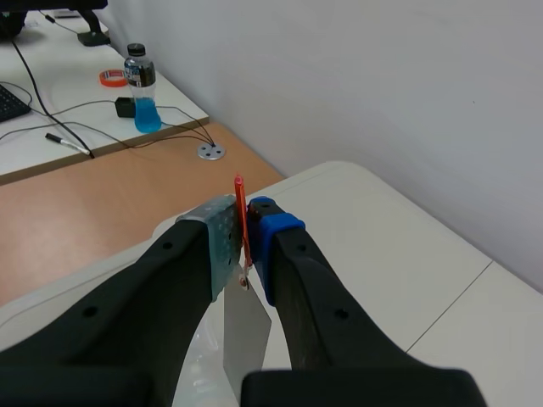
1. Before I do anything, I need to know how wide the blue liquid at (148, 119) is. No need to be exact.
The blue liquid at (148, 119) is roughly 6 centimeters across.
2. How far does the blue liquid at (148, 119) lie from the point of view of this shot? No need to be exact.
The blue liquid at (148, 119) sits 90 centimeters from the camera.
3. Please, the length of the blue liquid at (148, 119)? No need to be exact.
Physically, the blue liquid at (148, 119) is about 9 centimeters in length.
